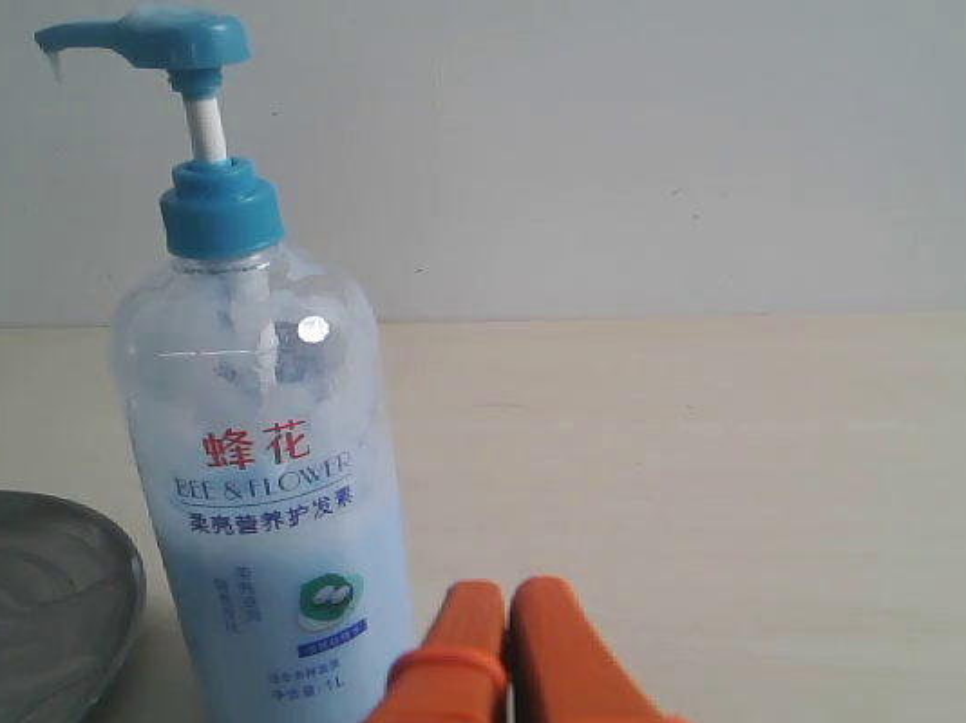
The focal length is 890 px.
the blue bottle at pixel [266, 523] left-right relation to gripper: left
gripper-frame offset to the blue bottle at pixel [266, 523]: 0.074 m to the left, 0.064 m down, 0.155 m forward
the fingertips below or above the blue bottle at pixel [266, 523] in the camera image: below
